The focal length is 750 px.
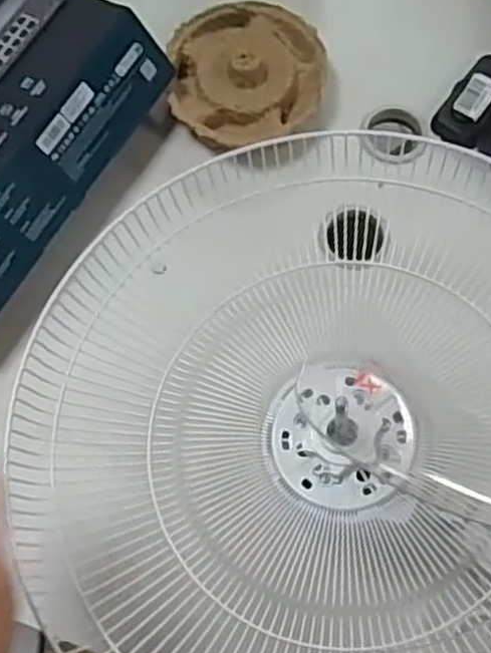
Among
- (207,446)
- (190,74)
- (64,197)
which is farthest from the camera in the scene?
(190,74)

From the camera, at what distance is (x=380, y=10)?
32.34 inches

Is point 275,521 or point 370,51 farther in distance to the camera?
point 370,51

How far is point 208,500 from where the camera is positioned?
1.719 ft

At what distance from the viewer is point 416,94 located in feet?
2.576

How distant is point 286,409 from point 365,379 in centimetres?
6.2

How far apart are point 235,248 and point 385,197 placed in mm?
158

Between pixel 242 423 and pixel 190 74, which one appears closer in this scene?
pixel 242 423

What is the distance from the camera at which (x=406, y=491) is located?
0.508 metres

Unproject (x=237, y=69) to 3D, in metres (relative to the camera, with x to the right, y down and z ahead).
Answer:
(-0.007, -0.247, 0.738)

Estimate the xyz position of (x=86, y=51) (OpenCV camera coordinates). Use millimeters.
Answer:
(-138, -240, 677)

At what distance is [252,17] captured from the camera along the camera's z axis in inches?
30.82

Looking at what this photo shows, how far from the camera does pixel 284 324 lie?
1.860 ft

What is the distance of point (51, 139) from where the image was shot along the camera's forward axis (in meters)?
0.675

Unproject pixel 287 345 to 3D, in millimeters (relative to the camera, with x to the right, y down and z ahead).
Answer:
(32, 14, 558)

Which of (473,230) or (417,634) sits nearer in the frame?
(417,634)

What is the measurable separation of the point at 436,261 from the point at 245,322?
0.267 metres

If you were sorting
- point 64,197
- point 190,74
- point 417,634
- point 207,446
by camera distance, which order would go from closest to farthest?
point 417,634
point 207,446
point 64,197
point 190,74

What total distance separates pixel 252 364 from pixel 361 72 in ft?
1.315

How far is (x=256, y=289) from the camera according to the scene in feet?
1.901

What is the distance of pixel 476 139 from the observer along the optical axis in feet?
2.465

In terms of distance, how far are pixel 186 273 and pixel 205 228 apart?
0.159ft

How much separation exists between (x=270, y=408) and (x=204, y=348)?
68mm
